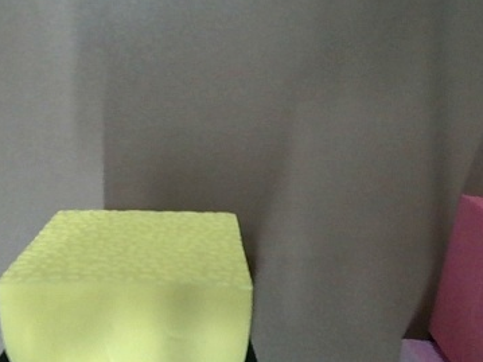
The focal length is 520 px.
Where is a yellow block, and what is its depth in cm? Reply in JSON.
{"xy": [125, 307], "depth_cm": 12.1}
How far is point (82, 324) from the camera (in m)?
0.123
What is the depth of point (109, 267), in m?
0.128
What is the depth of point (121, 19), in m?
0.197
